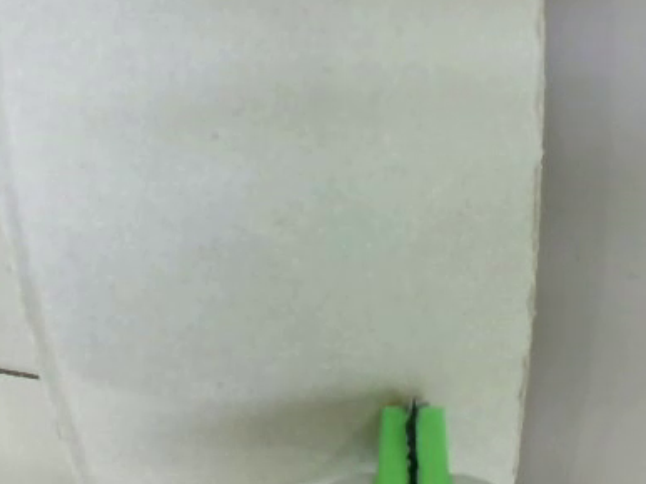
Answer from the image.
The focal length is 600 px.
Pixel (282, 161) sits 13 centimeters from the camera.
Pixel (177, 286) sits 15 centimeters from the camera.
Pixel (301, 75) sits 13 centimeters from the camera.
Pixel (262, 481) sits 16 centimeters from the camera.
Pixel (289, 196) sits 14 centimeters from the camera.
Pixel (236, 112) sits 13 centimeters from the camera.
